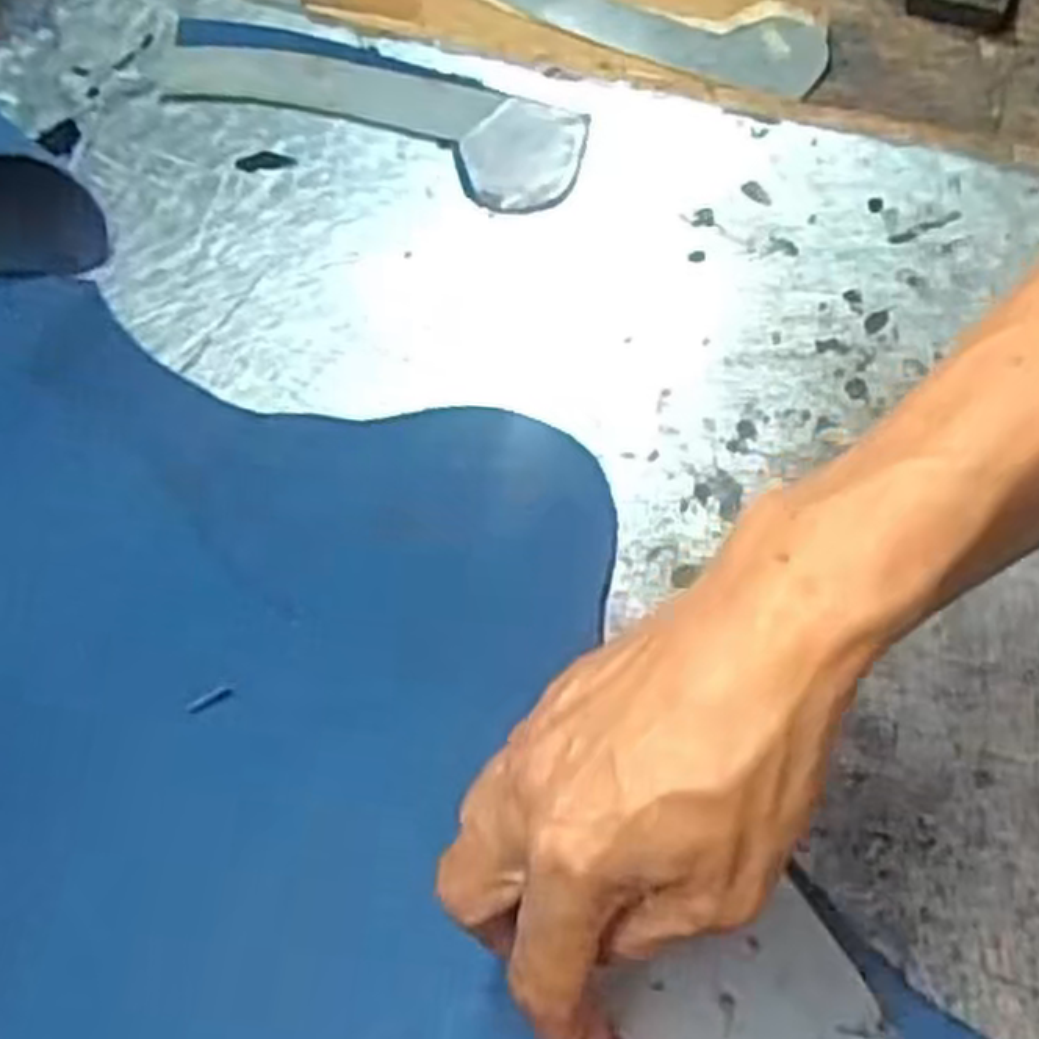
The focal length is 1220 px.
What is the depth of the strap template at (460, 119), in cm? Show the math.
Opposite edges: (168, 49), (578, 177)
True size ≈ 21.0 cm
Size in the image = √((578 - 168)² + (177 - 49)²) = 430 px
Depth = focal length · true size / size in the image = 1220 · 21.0 / 430 = 59.6 cm
